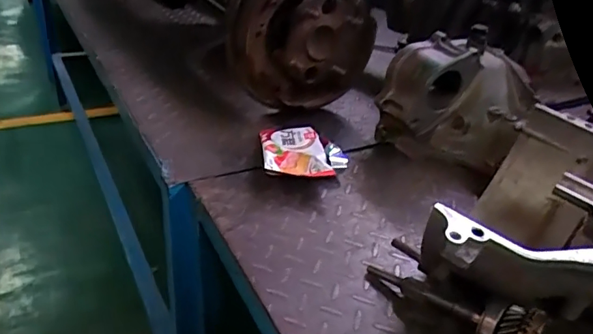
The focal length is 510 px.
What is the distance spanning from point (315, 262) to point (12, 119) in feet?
7.249

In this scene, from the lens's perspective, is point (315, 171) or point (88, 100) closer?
point (315, 171)

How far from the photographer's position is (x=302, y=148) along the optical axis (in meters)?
0.726

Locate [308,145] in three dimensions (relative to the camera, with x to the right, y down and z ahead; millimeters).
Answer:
(17, -30, 732)

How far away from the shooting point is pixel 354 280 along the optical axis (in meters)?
0.524

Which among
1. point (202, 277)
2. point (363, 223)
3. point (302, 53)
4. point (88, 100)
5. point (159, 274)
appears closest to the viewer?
point (363, 223)

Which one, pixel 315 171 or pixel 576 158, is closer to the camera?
pixel 576 158

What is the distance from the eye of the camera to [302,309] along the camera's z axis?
1.589 feet

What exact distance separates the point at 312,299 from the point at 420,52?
1.326 ft

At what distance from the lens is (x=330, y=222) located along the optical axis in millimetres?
603

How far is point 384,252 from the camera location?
1.866 feet

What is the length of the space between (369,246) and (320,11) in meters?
0.369

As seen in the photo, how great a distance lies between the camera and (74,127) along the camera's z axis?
2267mm

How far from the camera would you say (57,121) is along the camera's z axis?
2260 mm

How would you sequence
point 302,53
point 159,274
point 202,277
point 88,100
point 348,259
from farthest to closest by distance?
point 88,100 > point 159,274 > point 302,53 > point 202,277 > point 348,259

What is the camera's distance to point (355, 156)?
75.4 centimetres

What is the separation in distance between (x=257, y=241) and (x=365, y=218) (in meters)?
0.141

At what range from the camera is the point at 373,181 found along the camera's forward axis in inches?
27.69

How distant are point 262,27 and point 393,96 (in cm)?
21.5

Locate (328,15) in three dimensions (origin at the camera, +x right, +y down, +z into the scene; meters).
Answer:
(0.047, -0.225, 0.760)

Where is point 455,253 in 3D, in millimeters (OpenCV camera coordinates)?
(125, 68, 401)

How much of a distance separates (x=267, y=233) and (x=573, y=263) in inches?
11.94
